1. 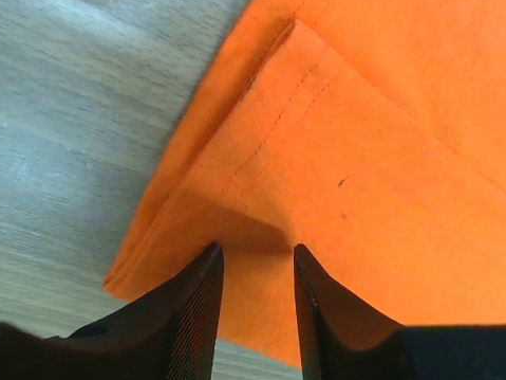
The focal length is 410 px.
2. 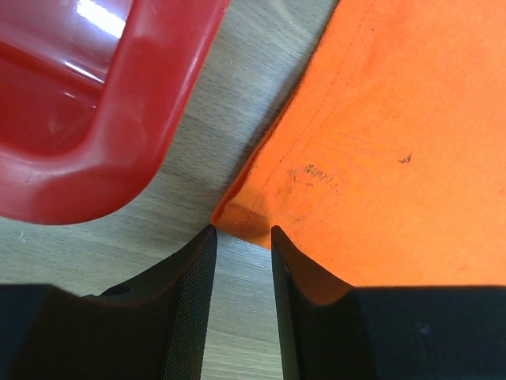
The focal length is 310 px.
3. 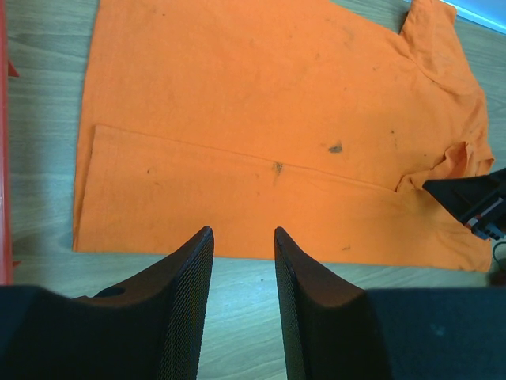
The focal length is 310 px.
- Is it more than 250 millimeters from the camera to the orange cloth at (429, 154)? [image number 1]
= no
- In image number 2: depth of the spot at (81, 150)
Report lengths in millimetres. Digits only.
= 55
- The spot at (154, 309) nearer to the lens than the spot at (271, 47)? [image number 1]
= yes
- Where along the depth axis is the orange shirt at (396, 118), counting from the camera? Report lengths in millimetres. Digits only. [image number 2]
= 152
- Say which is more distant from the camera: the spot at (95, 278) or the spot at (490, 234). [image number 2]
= spot at (490, 234)
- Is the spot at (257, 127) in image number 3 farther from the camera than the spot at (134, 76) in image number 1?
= yes
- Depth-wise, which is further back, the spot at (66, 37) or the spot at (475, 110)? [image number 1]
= spot at (475, 110)
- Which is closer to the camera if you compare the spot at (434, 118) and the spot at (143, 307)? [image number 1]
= spot at (143, 307)
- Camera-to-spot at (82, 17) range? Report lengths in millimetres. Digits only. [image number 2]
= 107
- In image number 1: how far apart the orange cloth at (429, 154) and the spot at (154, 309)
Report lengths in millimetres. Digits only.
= 118
